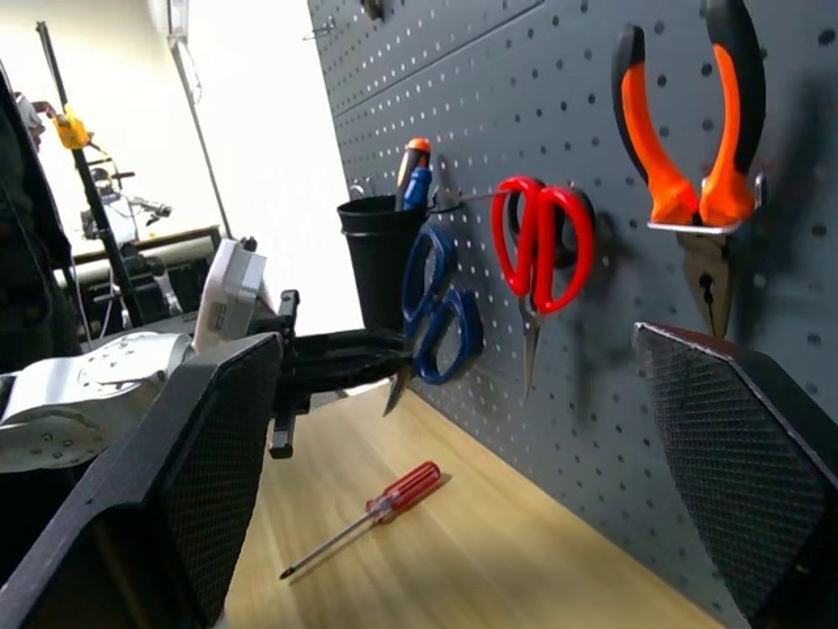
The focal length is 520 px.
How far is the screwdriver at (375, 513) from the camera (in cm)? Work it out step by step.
Physical span: about 18.1 cm
Edges: (281, 579), (439, 469)
Apparent span = sqrt((439 - 281)^2 + (579 - 469)^2) = 193 px
Depth = focal length * physical span / apparent span = 520 * 18.1 / 193 = 48.8 cm
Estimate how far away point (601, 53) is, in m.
0.274
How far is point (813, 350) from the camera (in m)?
0.221
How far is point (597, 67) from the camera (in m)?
0.280
